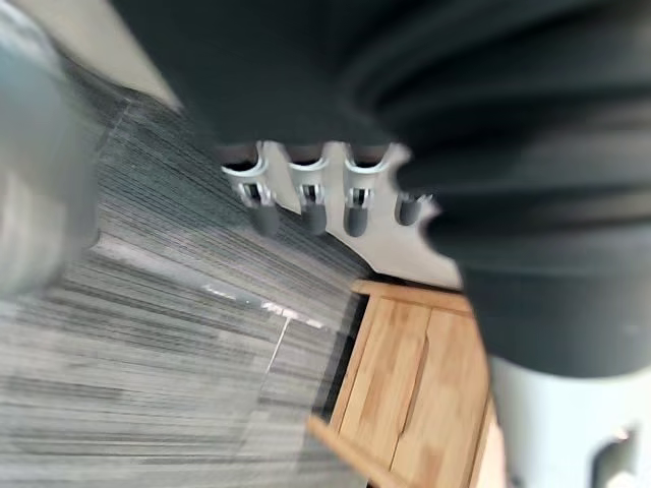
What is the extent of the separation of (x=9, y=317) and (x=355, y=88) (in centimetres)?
62.7

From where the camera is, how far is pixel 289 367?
75.5cm

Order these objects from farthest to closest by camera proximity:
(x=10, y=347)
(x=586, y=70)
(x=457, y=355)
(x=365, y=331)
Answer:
1. (x=365, y=331)
2. (x=457, y=355)
3. (x=10, y=347)
4. (x=586, y=70)

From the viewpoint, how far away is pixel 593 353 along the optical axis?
0.063 meters

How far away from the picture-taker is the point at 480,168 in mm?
54

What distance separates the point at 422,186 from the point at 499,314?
0.115ft

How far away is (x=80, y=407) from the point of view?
51.7cm

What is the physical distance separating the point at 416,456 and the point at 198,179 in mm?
684

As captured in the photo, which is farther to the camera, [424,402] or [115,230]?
[424,402]

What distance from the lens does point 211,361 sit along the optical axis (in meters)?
0.637

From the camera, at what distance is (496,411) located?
9.0 centimetres

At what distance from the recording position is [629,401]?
0.070 meters

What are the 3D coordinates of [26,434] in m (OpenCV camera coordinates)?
(-0.483, 0.285, 0.475)

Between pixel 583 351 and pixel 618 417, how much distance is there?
2.5cm

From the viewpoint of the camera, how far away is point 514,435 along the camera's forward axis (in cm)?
8.7

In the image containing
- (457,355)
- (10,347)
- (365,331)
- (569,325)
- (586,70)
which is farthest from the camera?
(365,331)

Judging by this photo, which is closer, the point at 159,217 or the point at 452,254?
the point at 452,254

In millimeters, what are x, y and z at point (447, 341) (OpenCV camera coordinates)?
(239, 185, 651)

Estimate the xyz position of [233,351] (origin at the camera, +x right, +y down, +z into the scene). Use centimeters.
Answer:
(-21.7, 21.1, 66.4)

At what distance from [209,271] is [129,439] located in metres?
0.333

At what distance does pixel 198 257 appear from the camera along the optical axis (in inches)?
23.60

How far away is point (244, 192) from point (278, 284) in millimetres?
591
